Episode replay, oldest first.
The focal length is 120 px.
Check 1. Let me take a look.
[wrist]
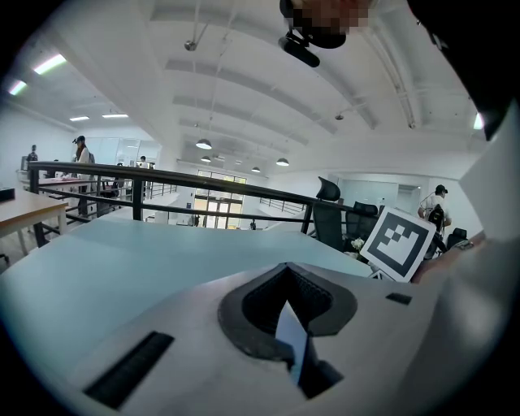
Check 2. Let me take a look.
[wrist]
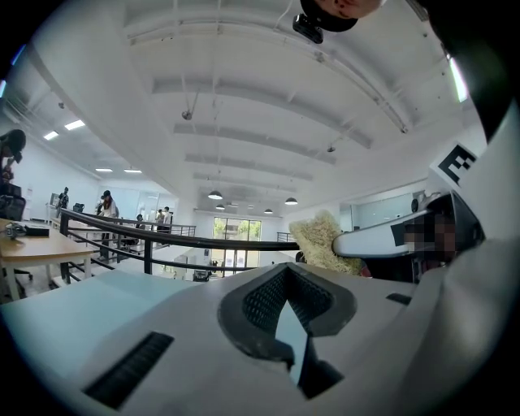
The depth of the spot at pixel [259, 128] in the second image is 312 cm.
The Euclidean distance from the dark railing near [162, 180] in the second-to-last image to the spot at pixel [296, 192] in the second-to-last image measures 579 cm.
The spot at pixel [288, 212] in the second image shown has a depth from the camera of 744 cm.
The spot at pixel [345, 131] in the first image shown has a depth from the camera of 342 cm.
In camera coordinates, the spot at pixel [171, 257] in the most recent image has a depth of 430 cm.
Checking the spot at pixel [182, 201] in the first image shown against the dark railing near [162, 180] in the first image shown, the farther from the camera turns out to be the spot at pixel [182, 201] in the first image shown.
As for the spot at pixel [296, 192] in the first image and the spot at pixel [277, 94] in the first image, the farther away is the spot at pixel [296, 192] in the first image.
